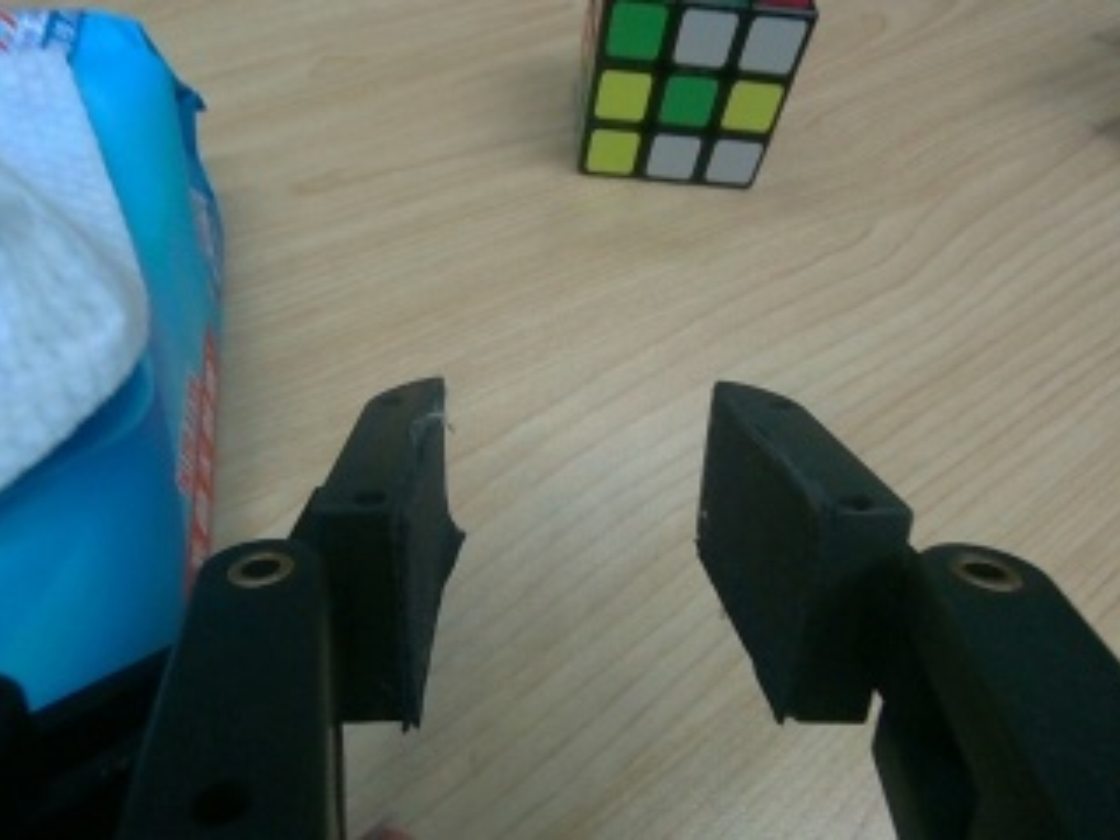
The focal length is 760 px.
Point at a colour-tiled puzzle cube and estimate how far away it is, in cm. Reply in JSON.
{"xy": [691, 61], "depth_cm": 20.3}
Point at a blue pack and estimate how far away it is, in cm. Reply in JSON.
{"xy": [29, 593], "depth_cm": 9.7}
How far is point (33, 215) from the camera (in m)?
0.101
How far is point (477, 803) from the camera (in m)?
0.135
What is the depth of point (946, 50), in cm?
30.2
